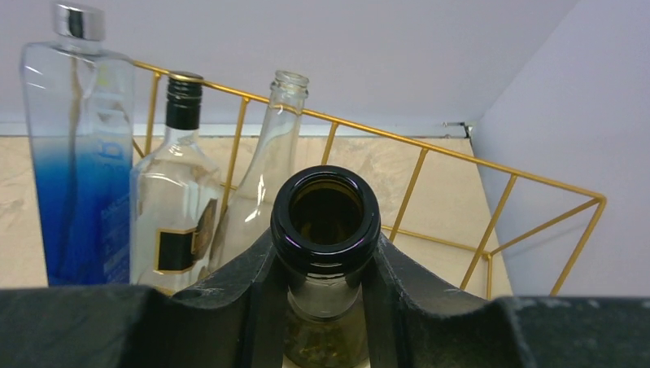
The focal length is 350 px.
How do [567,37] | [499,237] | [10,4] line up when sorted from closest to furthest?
[10,4]
[567,37]
[499,237]

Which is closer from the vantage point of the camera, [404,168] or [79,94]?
[79,94]

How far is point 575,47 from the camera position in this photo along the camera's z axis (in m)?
0.409

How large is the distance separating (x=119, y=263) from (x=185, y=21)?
27.6cm

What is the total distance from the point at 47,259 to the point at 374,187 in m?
0.400

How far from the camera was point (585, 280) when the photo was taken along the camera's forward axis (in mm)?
391

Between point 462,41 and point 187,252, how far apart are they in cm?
41.0

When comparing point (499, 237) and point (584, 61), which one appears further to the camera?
point (499, 237)

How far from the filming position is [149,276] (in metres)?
0.340

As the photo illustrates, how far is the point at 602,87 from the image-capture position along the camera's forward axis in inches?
14.69

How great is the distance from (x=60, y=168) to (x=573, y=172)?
0.536 m

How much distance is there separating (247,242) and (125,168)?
14.0 centimetres

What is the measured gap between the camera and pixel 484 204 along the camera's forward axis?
53.6 cm

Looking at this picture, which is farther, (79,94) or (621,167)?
(621,167)

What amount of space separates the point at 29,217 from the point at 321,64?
42.8 cm

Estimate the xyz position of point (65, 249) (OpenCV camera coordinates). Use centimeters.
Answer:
(-25.4, 6.4, 34.4)

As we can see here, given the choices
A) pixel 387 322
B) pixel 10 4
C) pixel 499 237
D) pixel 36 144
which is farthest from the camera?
pixel 499 237

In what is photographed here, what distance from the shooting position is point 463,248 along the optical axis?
49.9cm

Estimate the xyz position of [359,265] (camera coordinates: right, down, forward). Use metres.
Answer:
(0.010, 0.022, 0.098)

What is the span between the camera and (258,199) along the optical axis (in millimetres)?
309

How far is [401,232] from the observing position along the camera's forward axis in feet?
1.627

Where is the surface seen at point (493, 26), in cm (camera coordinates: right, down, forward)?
(20.8, -19.4, 43.0)

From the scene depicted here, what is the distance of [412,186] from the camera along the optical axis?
1.084 feet
